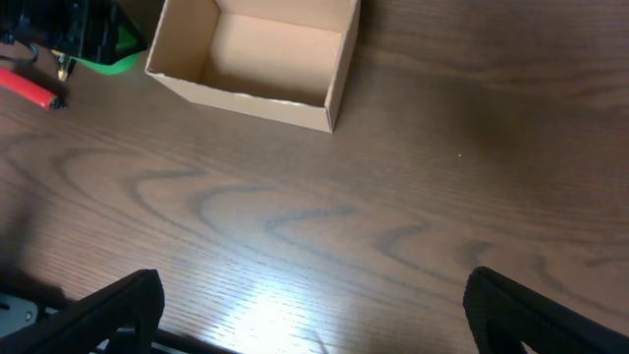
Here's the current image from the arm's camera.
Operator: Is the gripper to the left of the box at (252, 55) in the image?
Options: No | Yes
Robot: No
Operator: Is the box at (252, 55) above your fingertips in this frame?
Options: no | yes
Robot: yes
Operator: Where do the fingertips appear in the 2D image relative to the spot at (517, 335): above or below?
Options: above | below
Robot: above
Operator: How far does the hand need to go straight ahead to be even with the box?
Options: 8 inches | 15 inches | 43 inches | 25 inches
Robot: 15 inches
